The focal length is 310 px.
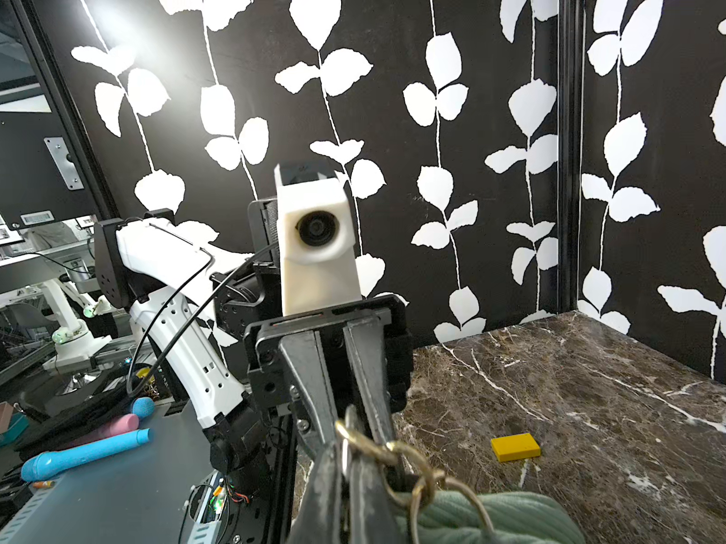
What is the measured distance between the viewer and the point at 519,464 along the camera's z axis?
44.9 centimetres

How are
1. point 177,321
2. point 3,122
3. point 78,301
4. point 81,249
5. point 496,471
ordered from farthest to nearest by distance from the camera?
point 78,301, point 81,249, point 3,122, point 496,471, point 177,321

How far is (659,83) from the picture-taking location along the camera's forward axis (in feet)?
1.757

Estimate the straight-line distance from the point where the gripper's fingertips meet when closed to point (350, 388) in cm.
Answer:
6.0

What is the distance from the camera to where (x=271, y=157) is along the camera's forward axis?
2.121 ft

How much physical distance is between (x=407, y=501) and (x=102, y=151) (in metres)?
0.802

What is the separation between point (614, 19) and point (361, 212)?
0.547 m

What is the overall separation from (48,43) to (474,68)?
0.823 meters

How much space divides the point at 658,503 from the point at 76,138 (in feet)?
3.467

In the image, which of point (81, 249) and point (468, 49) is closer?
point (468, 49)

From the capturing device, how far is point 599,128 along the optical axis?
652 mm

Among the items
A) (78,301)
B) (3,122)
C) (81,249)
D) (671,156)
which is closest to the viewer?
(671,156)

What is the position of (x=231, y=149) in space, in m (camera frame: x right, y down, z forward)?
(-0.281, -0.240, 0.631)

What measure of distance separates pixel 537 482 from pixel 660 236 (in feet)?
1.513

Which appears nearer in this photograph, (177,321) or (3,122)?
(177,321)

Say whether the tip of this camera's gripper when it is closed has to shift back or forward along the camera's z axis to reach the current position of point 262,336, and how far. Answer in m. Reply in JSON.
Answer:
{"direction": "forward", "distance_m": 0.071}

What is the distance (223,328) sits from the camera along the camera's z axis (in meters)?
0.269

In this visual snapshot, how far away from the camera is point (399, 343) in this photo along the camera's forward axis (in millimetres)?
188

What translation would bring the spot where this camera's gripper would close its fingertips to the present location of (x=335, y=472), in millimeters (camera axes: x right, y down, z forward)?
(-1, -6, -19)

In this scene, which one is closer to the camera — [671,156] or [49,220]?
[671,156]

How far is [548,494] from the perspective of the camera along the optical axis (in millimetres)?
407

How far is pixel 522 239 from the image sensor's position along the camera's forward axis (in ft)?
2.538

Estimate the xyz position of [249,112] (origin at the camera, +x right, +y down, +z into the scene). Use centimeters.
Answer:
(-23.6, -30.5, 61.8)

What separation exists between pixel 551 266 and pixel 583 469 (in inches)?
19.14

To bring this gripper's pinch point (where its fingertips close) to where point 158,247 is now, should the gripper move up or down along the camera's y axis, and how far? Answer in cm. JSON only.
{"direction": "up", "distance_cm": 7.9}

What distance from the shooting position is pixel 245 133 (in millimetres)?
627

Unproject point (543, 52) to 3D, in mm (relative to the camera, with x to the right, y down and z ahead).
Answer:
(369, -421, 669)
